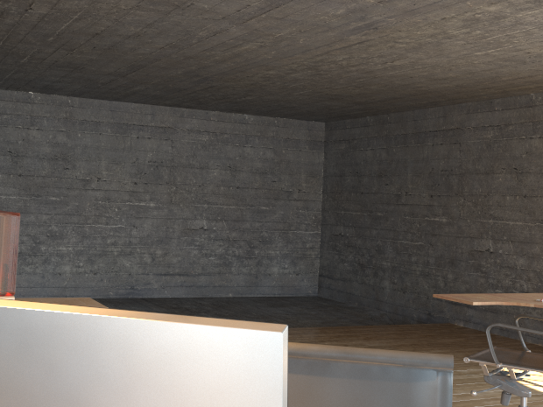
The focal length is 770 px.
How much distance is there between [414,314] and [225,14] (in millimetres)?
5540

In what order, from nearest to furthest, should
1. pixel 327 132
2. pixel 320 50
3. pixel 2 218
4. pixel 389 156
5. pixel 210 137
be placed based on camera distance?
1. pixel 2 218
2. pixel 320 50
3. pixel 389 156
4. pixel 210 137
5. pixel 327 132

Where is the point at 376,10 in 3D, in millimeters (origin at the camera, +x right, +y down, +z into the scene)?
(660, -1221, 4816)

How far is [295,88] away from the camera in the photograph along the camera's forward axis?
8.32 m

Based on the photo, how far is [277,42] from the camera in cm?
594

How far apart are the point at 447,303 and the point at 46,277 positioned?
4942mm

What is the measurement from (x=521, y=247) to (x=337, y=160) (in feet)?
12.4

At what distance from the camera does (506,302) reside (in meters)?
4.79

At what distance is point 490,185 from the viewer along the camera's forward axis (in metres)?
8.42

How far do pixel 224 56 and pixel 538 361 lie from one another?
3.64 meters

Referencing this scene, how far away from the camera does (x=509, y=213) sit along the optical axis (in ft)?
26.8

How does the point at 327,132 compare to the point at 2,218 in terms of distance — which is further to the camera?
the point at 327,132

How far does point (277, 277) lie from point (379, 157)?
2382 mm

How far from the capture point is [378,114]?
33.7ft

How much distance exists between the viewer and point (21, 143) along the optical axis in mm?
9636

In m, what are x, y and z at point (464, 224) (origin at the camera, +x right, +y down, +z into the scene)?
(2.17, 0.23, 8.78)

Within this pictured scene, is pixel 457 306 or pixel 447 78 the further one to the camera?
pixel 457 306

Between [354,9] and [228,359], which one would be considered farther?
[354,9]

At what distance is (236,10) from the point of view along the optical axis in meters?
4.99

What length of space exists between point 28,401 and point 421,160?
8788mm

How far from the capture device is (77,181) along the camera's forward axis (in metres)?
9.97

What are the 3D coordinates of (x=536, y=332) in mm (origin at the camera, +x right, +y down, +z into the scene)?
(1362, 658, 4055)

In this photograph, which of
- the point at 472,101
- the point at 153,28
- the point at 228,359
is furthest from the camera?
the point at 472,101
